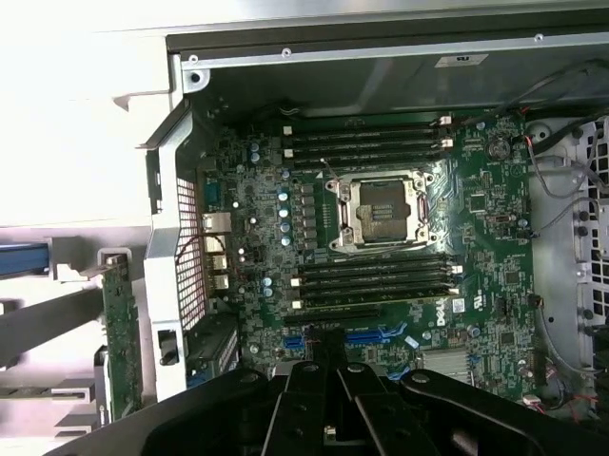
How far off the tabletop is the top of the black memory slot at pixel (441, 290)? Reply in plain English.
It reaches 0.026 metres.

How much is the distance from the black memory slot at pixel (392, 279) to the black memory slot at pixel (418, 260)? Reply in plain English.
About 0.030 metres.

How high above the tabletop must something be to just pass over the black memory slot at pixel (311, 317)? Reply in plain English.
It reaches 0.017 metres.

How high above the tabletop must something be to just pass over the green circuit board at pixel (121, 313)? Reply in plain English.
It reaches 0.076 metres.

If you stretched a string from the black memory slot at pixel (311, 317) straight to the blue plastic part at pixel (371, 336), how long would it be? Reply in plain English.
My estimate is 0.059 metres.

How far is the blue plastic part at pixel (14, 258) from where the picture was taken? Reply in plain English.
0.287 metres or so.

